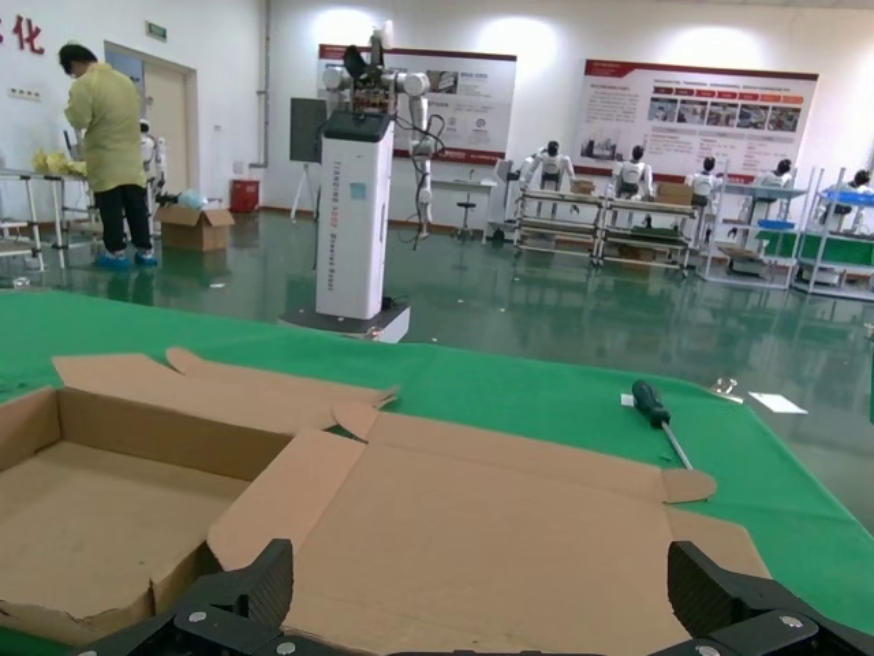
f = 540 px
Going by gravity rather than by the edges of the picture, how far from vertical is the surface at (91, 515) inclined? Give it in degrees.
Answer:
87 degrees.
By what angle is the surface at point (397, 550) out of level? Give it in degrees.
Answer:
3 degrees.
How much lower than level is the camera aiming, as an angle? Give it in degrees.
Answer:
17 degrees.
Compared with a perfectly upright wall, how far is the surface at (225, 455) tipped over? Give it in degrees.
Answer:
7 degrees.
